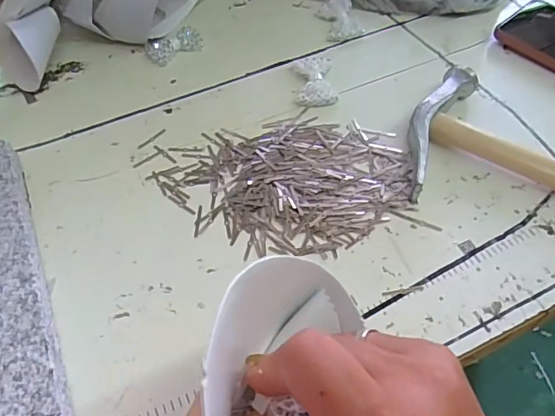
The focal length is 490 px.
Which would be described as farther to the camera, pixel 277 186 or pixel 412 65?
pixel 412 65

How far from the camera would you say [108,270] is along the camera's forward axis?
35.1 centimetres

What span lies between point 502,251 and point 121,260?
0.276 metres

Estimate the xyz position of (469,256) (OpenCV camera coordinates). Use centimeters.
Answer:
(13.8, 3.5, 34.8)

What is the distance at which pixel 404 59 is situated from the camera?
47.4 cm

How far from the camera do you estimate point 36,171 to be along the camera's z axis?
40.8 centimetres

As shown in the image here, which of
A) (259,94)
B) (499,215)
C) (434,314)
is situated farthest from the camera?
(259,94)

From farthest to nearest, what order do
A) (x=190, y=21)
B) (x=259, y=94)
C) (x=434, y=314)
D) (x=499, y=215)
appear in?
(x=190, y=21) > (x=259, y=94) > (x=499, y=215) > (x=434, y=314)

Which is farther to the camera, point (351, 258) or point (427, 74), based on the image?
point (427, 74)

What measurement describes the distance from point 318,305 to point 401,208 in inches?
7.22

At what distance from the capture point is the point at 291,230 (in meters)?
0.365

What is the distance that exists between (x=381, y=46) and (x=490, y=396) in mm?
826

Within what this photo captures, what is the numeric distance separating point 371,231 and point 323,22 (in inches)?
10.14

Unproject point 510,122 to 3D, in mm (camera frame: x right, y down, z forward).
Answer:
(204, -75, 426)

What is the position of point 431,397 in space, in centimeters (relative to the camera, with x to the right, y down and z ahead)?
(4.8, 6.0, 15.3)

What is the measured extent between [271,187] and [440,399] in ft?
0.823

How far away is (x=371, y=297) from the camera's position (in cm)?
33.3

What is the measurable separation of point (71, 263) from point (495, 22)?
18.17 inches

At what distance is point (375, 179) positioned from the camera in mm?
392

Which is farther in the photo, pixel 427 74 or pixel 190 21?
pixel 190 21

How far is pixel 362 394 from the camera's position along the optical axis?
0.149m

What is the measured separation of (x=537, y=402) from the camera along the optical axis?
100.0 cm

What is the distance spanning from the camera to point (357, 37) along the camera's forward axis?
489 mm
